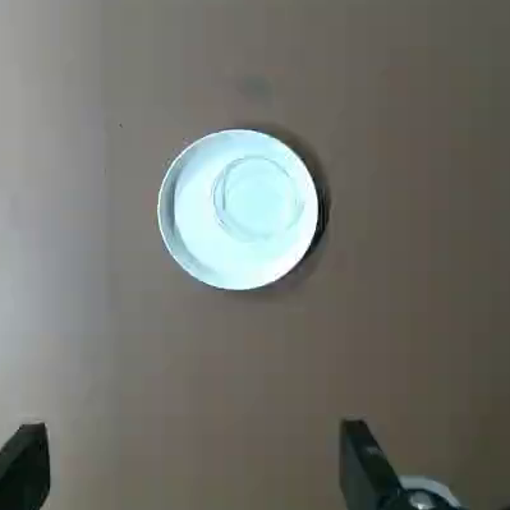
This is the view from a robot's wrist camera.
For the fingertips to be even with the glossy dish at (238, 210), the arm must advance 437 millimeters.
From the wrist cam's viewpoint, getting the tool on the glossy dish at (238, 210) means going up.
Aligning the TCP with the glossy dish at (238, 210) requires a shift to the right.
